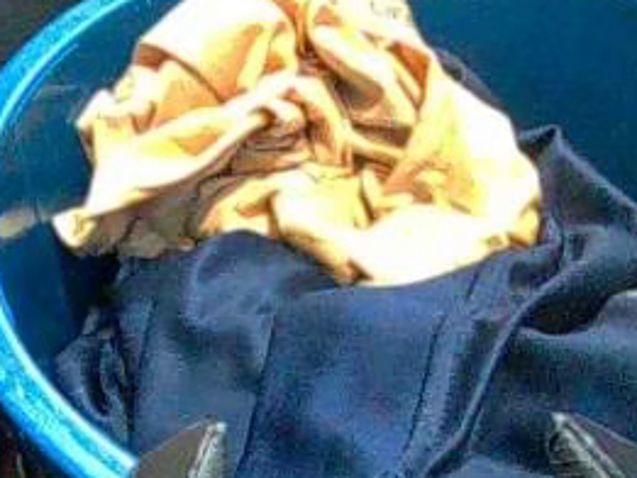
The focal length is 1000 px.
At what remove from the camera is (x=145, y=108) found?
32.6 cm

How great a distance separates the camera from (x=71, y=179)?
1.106ft

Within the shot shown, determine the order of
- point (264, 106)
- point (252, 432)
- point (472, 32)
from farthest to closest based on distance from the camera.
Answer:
1. point (472, 32)
2. point (264, 106)
3. point (252, 432)

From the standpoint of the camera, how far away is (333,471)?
9.76 inches

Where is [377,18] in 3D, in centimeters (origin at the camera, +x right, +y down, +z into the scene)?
(2.1, -7.8, 36.3)

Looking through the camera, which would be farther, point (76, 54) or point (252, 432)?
point (76, 54)

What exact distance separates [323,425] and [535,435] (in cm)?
5.9

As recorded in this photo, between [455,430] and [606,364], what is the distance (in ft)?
0.131

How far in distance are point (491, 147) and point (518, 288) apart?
0.196 ft

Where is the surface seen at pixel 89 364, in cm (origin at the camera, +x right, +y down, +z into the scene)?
(-7.6, 4.2, 32.5)

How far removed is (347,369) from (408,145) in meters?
0.092

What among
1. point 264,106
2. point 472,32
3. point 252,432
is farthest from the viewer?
point 472,32

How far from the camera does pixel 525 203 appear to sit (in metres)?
0.349

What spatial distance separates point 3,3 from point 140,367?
8.99 inches

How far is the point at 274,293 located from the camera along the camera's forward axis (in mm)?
317

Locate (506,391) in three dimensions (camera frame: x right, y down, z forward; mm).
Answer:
(48, 39, 255)

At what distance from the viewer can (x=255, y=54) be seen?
33.8 centimetres

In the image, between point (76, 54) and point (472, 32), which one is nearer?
point (76, 54)

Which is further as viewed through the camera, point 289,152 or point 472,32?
point 472,32

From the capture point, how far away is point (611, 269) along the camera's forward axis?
0.309 m

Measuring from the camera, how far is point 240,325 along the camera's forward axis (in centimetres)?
30.3

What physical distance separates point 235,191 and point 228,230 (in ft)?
0.059

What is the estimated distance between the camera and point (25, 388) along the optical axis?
0.229 meters
